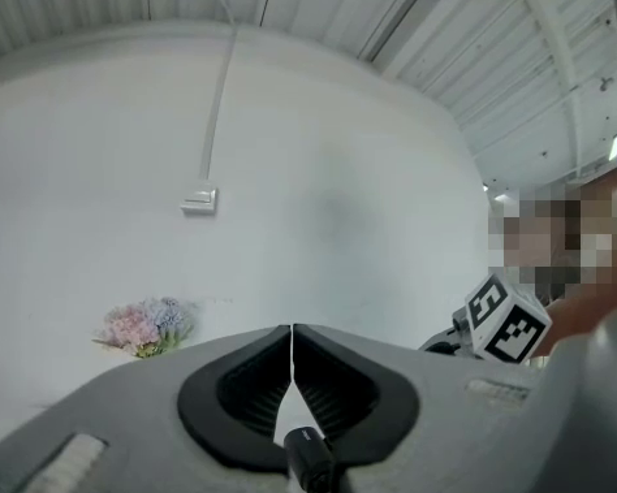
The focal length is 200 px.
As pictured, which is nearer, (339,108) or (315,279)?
(315,279)

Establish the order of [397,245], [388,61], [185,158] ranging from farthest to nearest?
[388,61] > [397,245] > [185,158]

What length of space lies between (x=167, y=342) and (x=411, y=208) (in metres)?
0.945

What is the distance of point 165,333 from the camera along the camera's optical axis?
0.300 meters

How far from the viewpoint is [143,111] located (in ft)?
1.489

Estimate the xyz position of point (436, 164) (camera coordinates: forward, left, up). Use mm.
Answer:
(1002, -772, 475)

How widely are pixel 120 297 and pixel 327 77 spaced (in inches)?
49.59

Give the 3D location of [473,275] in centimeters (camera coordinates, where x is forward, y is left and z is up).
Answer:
(91.6, -90.8, -17.2)

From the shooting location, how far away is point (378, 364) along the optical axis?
69 millimetres

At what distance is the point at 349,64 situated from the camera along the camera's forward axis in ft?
3.106

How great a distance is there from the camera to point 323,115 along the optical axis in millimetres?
733

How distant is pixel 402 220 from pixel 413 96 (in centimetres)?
118.0

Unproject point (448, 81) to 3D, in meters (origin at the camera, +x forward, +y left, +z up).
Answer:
(1.166, -1.245, 1.401)

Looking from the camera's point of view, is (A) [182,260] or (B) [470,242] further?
(B) [470,242]

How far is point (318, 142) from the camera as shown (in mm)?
685

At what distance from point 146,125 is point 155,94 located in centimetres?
16.6

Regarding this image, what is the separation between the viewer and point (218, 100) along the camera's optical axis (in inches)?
22.21

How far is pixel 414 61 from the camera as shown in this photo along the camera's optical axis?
104.1cm

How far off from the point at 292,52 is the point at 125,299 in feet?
4.321

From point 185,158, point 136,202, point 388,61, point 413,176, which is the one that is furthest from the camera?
point 388,61

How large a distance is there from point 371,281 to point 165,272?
0.611m

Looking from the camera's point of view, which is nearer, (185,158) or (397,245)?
(185,158)

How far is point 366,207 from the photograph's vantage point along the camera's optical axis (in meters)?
0.702
